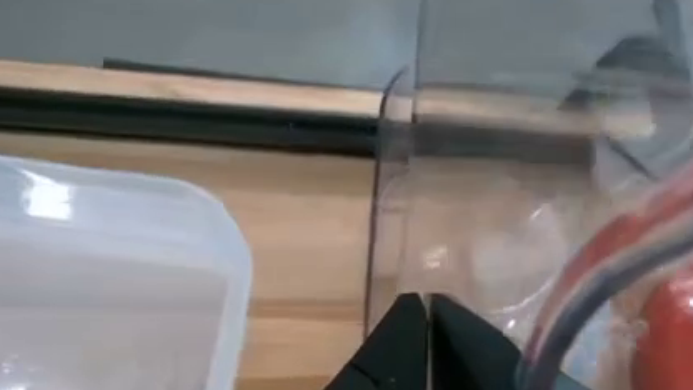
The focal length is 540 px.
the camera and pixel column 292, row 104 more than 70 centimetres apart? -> no
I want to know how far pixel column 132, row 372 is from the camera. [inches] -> roughly 11.0 inches
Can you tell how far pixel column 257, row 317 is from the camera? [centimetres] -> roughly 29.3 centimetres
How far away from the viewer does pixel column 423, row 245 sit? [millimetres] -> roughly 307 millimetres
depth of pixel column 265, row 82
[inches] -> roughly 13.1 inches
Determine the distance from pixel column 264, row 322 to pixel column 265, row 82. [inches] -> roughly 5.6 inches
